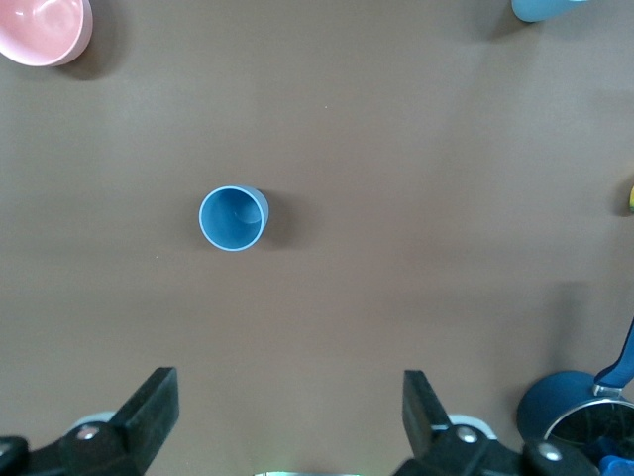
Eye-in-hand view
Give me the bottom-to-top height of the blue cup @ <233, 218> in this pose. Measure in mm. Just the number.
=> 105
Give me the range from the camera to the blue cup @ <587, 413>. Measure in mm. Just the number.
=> 534
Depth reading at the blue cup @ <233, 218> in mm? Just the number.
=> 550
